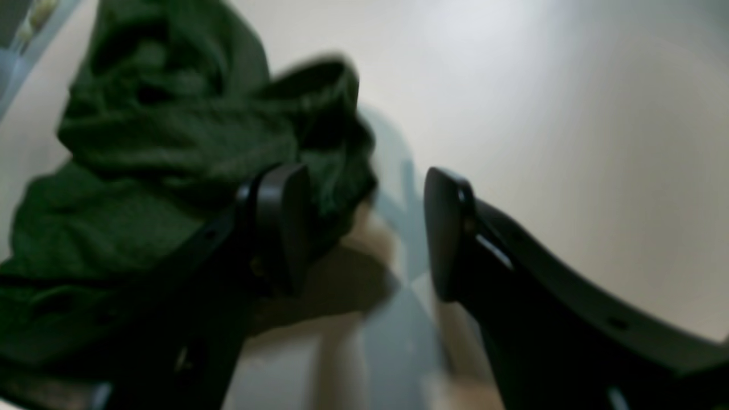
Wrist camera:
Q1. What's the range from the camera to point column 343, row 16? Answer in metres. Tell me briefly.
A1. The depth of point column 343, row 16 is 0.217 metres.

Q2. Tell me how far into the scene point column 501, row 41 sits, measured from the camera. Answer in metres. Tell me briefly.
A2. Looking through the camera, point column 501, row 41 is about 0.170 metres away.

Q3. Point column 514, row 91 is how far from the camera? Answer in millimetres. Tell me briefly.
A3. The z-distance from the camera to point column 514, row 91 is 159 millimetres.

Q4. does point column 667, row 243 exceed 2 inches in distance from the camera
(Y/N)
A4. Y

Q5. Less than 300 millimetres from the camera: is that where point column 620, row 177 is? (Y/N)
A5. Y

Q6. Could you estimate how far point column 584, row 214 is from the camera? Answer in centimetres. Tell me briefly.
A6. The estimated depth of point column 584, row 214 from the camera is 13.1 centimetres.

